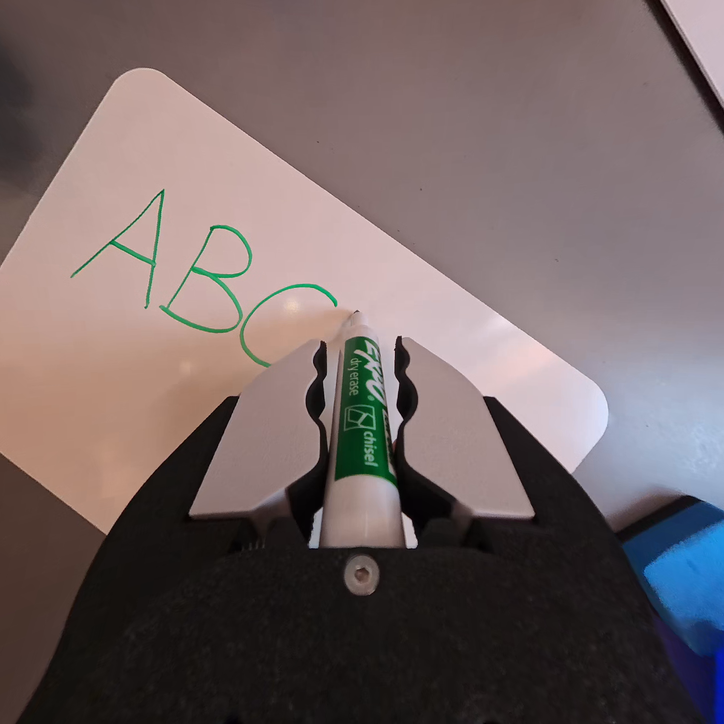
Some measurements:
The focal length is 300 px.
Ranking point <363, 345> and point <223, 4> by depth, the farther comes out as point <223, 4>.
Measured in 3D, the distance from point <192, 341> to point <201, 283> is 3.3 centimeters.
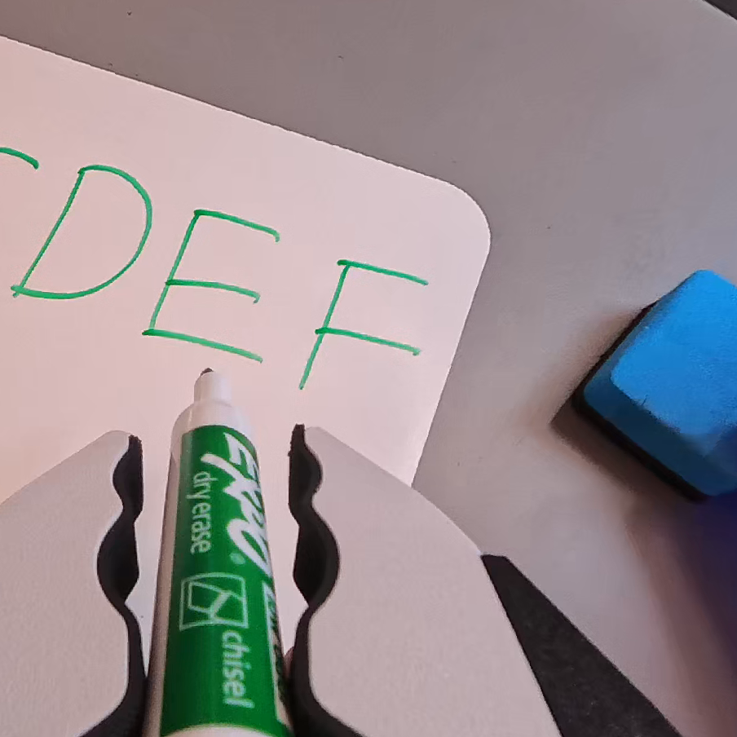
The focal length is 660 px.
Ranking point <348, 708> and point <107, 366> by depth, the farther comes out as point <107, 366>.
Measured in 3D, the distance from point <253, 215> to point <15, 443> is 10.8 centimeters.
